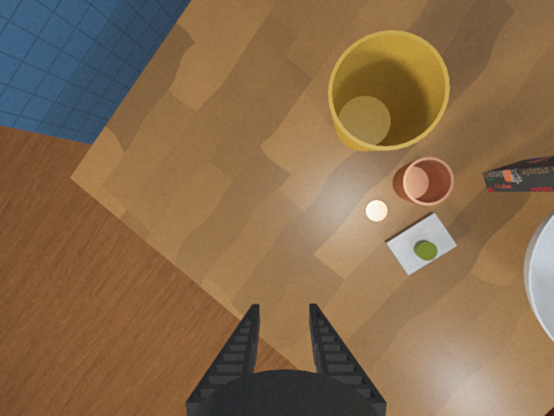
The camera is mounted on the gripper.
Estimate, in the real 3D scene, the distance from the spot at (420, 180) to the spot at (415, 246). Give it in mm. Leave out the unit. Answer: 74
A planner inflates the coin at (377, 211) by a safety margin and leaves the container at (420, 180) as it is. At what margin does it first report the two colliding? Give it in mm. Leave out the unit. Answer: 17
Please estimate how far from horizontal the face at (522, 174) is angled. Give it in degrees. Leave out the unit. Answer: 90
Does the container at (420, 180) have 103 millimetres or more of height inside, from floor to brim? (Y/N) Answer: N.
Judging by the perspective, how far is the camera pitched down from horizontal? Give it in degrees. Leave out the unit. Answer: 83
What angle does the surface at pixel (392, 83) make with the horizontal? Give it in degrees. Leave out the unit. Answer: 83
